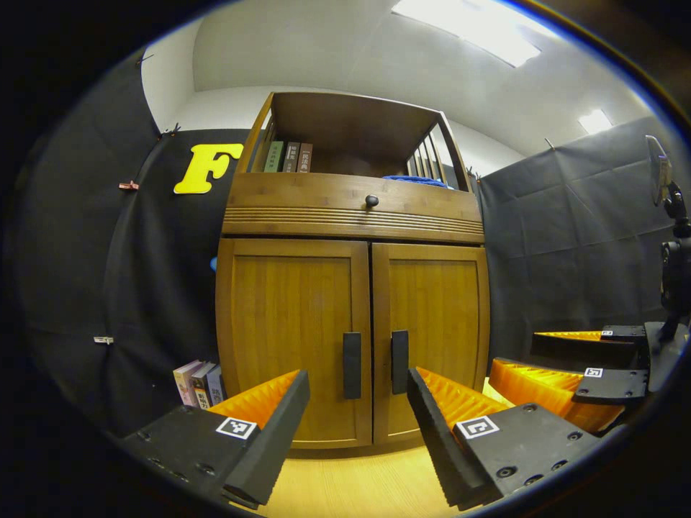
The direct distance between the surface at (315, 355) and the surface at (224, 307) works out to 18.3 cm.
The z-distance from the camera to the surface at (432, 358) is 39.0 cm.
In this image, the depth of the surface at (224, 307) is roughly 34.9 cm.
From the lens, the surface at (315, 355) is about 36.5 cm away.
The distance from the camera to the surface at (403, 400) is 36.7 cm.
The surface at (158, 284) has a depth from the camera of 67.4 cm.
The surface at (247, 275) is at a depth of 37.2 cm.
The surface at (303, 350) is at a depth of 36.3 cm.
